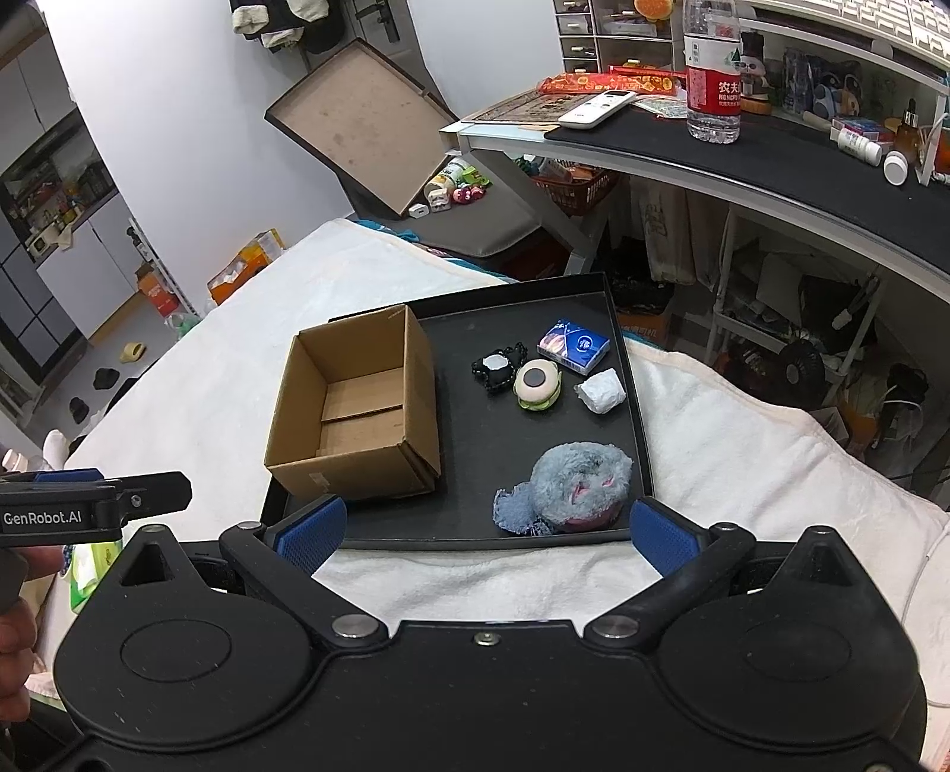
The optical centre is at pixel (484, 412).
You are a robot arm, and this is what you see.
How many centimeters is the white wad from the camera along each axis? The axes are x right, y up, z backward; give signed x, y, z.
11.8, 0.0, -44.9

Tell me the x, y and z of the blue packet as seen from the camera, in centimeters, with x right, y up, z backward.
10.0, 5.1, -50.4

With the camera at the origin and axes x right, y up, z backward, what are the coordinates of the burger-shaped squishy in centimeters?
5.5, 0.6, -47.6

